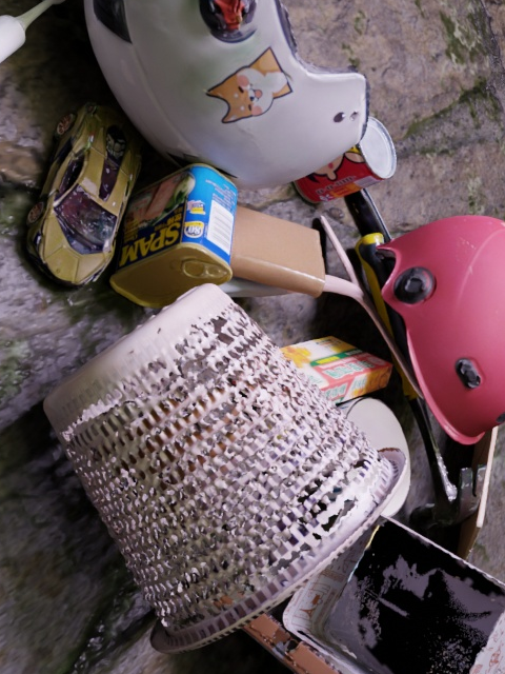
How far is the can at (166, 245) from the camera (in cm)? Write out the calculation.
Opposite edges: (174, 172), (173, 301)
Physical size across the view ≈ 10.4 cm
Size in the image = √((174 - 173)² + (301 - 172)²) = 129 px
Focal length ≈ 970 px
Depth = focal length · physical size / size in the image = 970 · 10.4 / 129 = 78.2 cm
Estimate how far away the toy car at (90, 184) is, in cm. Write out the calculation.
Opposite edges: (111, 109), (55, 280)
Physical size across the view ≈ 14.0 cm
Size in the image = √((111 - 55)² + (280 - 109)²) = 180 px
Depth = focal length · physical size / size in the image = 970 · 14.0 / 180 = 75.4 cm
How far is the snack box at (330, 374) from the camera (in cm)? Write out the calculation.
Opposite edges: (283, 347), (379, 390)
Physical size across the view ≈ 9.9 cm
Size in the image = √((379 - 283)² + (390 - 347)²) = 105 px
Depth = focal length · physical size / size in the image = 970 · 9.9 / 105 = 91.5 cm
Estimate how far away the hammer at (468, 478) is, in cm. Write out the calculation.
Opposite edges: (382, 232), (447, 525)
Physical size across the view ≈ 32.0 cm
Size in the image = √((447 - 382)² + (525 - 232)²) = 300 px
Depth = focal length · physical size / size in the image = 970 · 32.0 / 300 = 103.5 cm
